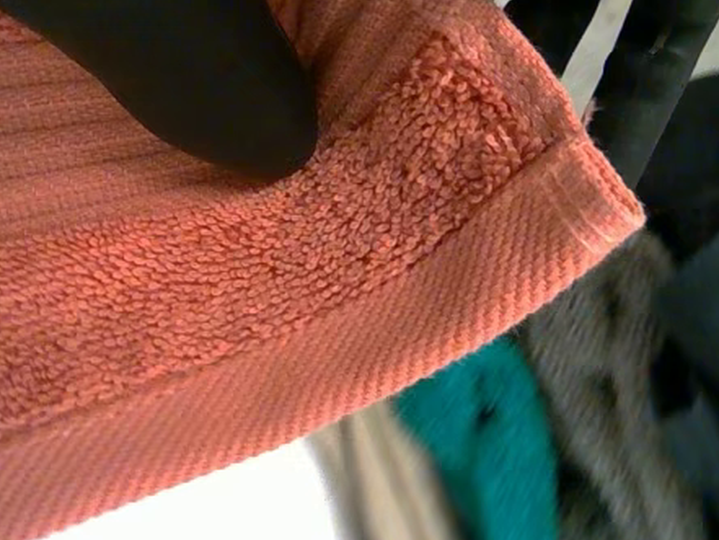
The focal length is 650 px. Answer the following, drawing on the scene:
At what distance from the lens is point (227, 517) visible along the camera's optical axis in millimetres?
211

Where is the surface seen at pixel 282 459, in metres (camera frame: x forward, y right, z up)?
(0.235, -0.027, -0.067)

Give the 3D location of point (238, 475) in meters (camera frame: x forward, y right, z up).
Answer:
(0.217, -0.040, -0.067)

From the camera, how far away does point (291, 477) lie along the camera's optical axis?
0.780 feet

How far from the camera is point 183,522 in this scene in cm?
19.6

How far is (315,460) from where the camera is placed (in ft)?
0.82

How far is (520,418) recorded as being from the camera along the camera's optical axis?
22.4 centimetres

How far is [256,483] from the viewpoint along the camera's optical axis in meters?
0.22

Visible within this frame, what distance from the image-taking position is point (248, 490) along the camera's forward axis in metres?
0.22

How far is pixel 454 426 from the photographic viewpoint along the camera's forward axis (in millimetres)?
229

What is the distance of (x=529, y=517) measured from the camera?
225 millimetres

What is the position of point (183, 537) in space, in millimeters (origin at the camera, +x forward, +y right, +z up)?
(195, -52, -78)
